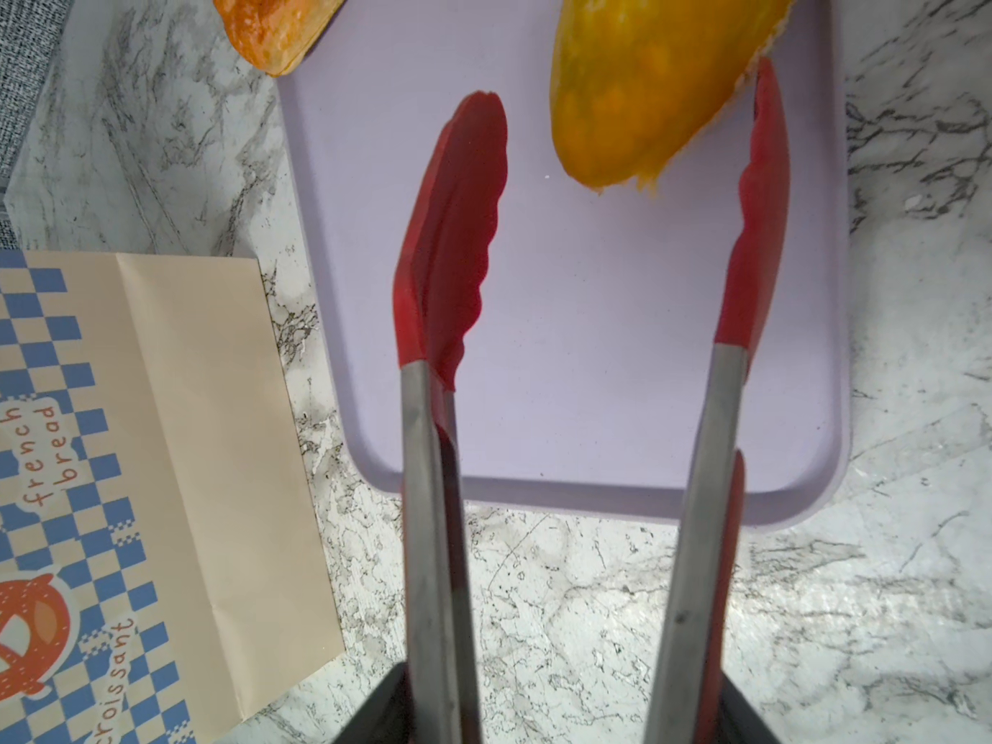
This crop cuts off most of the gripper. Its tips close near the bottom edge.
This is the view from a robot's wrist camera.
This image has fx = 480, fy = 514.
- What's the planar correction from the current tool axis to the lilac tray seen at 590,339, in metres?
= right 0.011 and up 0.023
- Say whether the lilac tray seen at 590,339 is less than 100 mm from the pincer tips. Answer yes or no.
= No.
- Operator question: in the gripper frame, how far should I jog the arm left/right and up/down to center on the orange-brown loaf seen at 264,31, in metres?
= left 0.146 and up 0.140
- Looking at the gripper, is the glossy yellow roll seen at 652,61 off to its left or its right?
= right
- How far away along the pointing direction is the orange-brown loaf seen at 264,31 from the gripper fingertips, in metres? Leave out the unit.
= 0.223
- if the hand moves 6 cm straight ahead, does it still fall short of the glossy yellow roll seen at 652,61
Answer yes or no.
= Yes.
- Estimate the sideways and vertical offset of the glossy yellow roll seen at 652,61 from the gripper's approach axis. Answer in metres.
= right 0.023 and up 0.110
